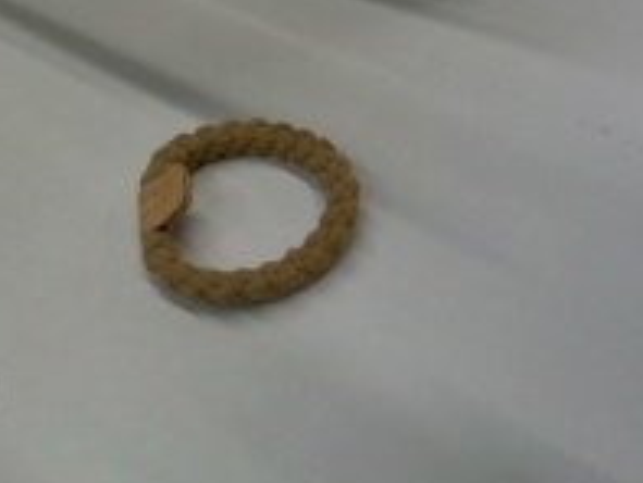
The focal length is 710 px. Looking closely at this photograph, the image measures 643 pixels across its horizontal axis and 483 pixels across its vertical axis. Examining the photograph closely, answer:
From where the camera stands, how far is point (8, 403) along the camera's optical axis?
14.9 cm

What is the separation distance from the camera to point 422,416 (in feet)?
0.459

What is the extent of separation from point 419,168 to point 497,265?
34 millimetres

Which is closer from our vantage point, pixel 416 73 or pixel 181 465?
pixel 181 465

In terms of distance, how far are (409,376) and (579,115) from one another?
0.085m

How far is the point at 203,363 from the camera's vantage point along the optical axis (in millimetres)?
151

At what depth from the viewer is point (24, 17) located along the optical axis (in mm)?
241

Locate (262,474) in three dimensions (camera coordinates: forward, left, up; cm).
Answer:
(13.5, 1.1, -4.4)

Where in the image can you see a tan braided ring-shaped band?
(252, 210)

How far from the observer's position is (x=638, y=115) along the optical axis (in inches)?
7.16

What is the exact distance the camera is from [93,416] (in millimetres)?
146

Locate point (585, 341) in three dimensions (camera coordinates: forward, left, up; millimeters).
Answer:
(146, -52, -20)

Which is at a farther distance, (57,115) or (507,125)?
(57,115)

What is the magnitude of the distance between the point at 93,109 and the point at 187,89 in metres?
0.029

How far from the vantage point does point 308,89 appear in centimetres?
20.1

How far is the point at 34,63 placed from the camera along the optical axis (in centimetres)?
22.4

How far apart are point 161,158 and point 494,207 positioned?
3.24 inches
